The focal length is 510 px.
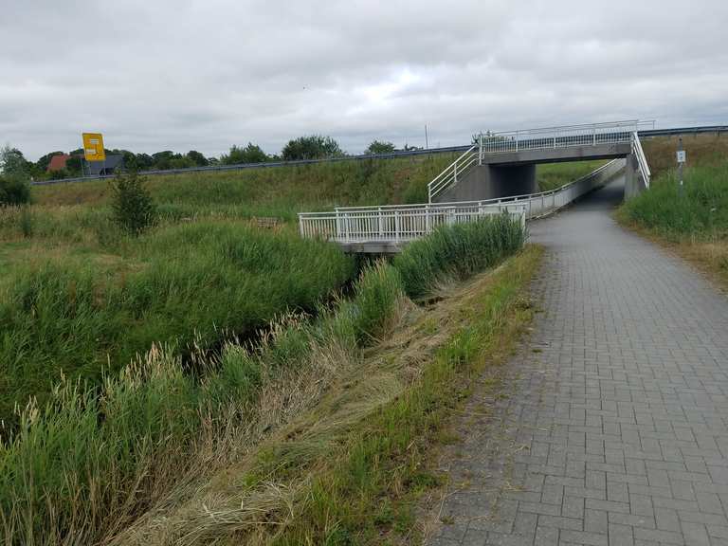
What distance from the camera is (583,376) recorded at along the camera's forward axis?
5.14 metres

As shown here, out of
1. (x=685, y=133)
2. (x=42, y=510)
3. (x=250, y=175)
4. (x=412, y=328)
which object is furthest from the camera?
(x=250, y=175)

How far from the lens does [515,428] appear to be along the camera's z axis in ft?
13.3

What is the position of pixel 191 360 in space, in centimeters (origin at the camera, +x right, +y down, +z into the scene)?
(-300, 152, 878)

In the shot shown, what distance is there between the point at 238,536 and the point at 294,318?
7.03 m

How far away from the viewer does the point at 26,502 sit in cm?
349

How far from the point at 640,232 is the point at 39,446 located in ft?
60.0

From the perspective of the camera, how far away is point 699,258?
11.4 m

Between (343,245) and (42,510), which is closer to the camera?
(42,510)

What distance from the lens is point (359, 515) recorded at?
2943mm

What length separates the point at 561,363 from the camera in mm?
5539

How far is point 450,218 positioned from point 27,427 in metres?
13.4

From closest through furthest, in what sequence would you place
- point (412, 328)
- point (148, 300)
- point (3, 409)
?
point (3, 409)
point (412, 328)
point (148, 300)

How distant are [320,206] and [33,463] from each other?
27.9 m

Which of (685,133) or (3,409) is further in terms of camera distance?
(685,133)

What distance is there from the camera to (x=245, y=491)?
333 cm

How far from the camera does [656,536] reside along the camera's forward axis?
2729 millimetres

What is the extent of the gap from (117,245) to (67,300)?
6.65 m

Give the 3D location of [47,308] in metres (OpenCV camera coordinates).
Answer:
(-4.86, 0.55, 7.78)

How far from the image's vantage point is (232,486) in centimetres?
353

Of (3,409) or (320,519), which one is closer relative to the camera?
(320,519)

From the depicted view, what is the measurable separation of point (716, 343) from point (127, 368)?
6.63m

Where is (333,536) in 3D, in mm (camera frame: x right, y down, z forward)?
(-169, 1444, 2768)
